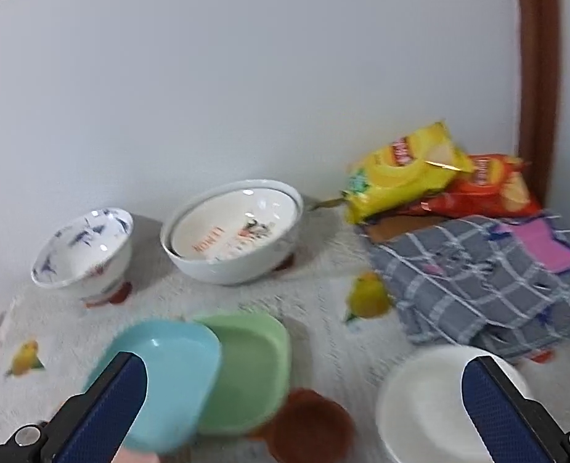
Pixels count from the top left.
The distance between the camera and the white bowl at 436,418 comes out to 286 mm.
Along the camera's viewing axis, the point at 45,300 is 536 mm out.
The point at 198,57 is at a depth of 484 mm.
The scene depth at the point at 47,385 is 391 mm.
The range from the camera to the point at 360,342 is 376 mm.
From the white bowl at 436,418 to the point at 45,300 it is 592 mm.
